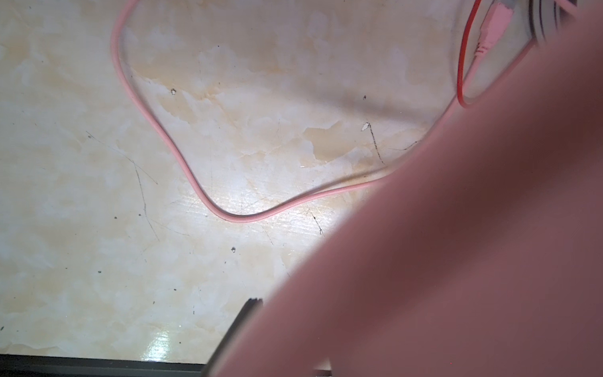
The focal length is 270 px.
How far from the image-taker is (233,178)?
21.2 cm

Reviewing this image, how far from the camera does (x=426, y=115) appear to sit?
0.21m

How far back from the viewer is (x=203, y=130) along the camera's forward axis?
0.645 feet

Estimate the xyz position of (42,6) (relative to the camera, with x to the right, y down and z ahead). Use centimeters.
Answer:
(-16.2, -10.6, 16.0)

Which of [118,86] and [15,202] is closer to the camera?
[118,86]

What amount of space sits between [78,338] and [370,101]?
310mm

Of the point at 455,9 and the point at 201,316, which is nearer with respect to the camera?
the point at 455,9

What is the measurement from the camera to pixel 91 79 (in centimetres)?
17.7

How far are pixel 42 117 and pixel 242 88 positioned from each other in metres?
0.14

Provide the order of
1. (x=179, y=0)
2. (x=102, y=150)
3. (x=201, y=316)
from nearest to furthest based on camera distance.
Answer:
(x=179, y=0) < (x=102, y=150) < (x=201, y=316)

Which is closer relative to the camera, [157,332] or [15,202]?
[15,202]

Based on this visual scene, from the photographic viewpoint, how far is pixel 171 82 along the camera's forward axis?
0.18 metres

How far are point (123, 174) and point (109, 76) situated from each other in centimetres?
6.6

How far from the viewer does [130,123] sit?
19.0cm

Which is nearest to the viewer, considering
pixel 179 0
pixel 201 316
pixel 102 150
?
pixel 179 0

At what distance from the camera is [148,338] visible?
256mm

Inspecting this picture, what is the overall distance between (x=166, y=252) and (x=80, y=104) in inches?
4.69

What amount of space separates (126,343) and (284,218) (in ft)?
0.58

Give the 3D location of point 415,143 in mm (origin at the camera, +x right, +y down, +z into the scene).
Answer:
(94, -36, 218)

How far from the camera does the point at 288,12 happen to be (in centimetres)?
17.4

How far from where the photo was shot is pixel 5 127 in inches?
7.20

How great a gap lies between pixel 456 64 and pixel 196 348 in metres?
0.32

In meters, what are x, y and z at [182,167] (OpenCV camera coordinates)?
(-0.089, -0.016, 0.203)
